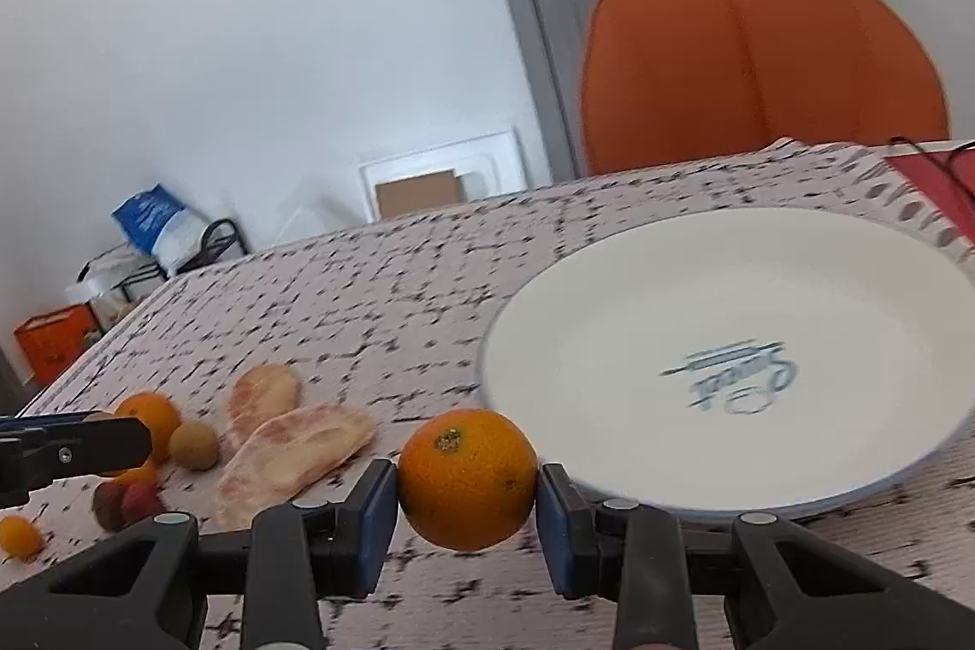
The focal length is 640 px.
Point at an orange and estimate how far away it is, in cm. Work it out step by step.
Location: (469, 469)
Edge pixels: (467, 410), (467, 551)
Apparent size = 551 − 410 = 141 px
True size ≈ 3.0 cm
Distance from the camera = focal length × true size / apparent size = 640 × 3.0 / 141 = 13.6 cm
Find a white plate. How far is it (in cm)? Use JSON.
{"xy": [716, 365], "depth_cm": 26.0}
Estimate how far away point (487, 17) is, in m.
1.562
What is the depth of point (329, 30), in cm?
163.8
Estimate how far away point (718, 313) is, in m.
0.288
